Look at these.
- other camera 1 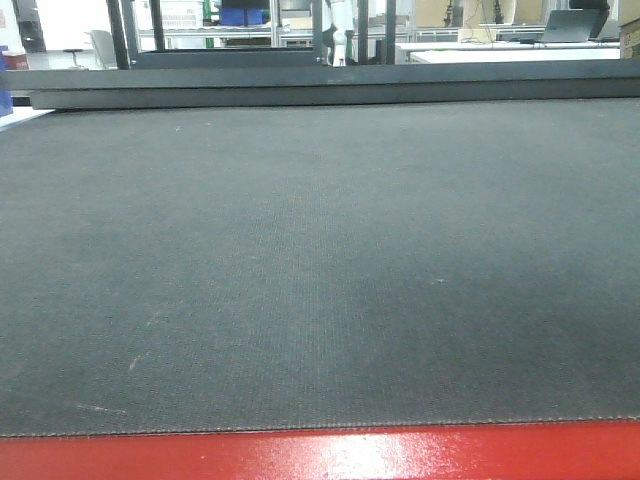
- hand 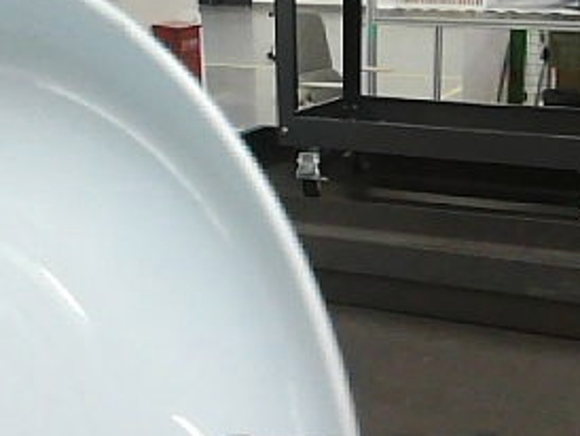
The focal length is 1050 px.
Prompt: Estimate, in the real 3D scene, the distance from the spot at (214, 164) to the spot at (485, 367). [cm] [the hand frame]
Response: 88.3 cm

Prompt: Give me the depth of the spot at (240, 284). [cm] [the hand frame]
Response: 15.4 cm

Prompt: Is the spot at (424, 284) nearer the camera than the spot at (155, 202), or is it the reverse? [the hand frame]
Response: the spot at (155, 202)

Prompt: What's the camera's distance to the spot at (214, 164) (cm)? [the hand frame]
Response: 15.1 cm

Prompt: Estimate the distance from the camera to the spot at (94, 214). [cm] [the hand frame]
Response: 16.7 cm

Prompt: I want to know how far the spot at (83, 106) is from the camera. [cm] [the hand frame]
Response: 16.7 cm

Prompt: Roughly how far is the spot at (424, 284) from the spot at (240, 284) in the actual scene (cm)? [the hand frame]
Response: 95.8 cm

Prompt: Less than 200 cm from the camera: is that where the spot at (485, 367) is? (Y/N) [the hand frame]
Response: Y

